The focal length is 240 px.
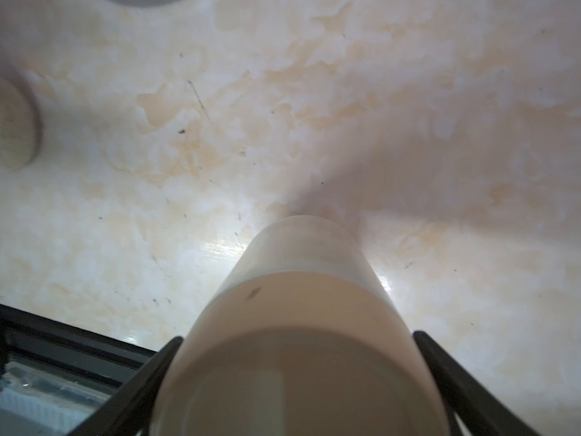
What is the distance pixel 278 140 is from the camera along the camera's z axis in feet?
0.62

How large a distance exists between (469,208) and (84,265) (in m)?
0.35

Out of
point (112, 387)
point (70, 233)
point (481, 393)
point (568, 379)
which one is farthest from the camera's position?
point (112, 387)

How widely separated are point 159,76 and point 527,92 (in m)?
0.27

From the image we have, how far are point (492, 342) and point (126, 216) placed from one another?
32.1 cm

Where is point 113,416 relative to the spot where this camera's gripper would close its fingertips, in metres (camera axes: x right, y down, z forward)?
(-0.048, -0.002, -0.033)

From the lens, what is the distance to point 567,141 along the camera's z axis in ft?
0.48

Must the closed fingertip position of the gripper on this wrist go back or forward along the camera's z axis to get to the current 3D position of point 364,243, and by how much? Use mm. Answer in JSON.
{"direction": "forward", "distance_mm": 91}

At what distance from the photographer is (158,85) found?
202 mm

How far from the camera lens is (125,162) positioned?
22.3cm

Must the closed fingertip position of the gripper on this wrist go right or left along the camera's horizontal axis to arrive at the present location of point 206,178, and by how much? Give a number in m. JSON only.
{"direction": "left", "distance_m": 0.075}

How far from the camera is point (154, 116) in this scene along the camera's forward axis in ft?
0.68

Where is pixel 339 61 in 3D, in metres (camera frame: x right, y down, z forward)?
(0.035, -0.104, 0.168)

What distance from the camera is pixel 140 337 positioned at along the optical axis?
25.6 cm

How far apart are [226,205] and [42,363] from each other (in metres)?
0.29

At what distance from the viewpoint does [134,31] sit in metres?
0.20

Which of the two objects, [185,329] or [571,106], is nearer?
[571,106]

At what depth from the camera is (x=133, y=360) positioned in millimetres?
265

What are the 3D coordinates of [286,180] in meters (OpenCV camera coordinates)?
(-0.003, -0.028, 0.193)

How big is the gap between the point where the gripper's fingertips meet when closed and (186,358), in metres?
0.05

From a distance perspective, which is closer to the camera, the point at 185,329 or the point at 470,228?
the point at 470,228

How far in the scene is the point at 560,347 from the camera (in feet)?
0.56

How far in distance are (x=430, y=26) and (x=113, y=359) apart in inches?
15.67

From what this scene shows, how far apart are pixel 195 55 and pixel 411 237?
212mm

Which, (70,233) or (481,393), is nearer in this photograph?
(481,393)

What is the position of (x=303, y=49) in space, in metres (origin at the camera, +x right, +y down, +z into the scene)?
(0.010, -0.113, 0.172)

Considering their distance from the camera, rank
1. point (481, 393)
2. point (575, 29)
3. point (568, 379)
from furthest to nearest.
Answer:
1. point (568, 379)
2. point (575, 29)
3. point (481, 393)
